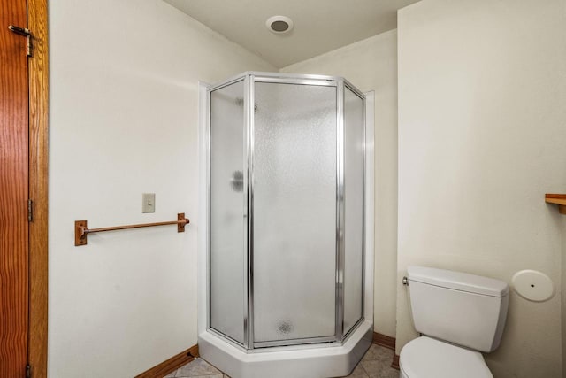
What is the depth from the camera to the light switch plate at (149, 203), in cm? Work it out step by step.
Edge pixels: (148, 193), (148, 213)
Physical size across the line of sight: about 12.5 cm
Size in the image = 213 - 193 = 20 px
Focal length: about 270 px
Distance from the camera = focal length * physical size / size in the image = 270 * 12.5 / 20 = 168.8 cm
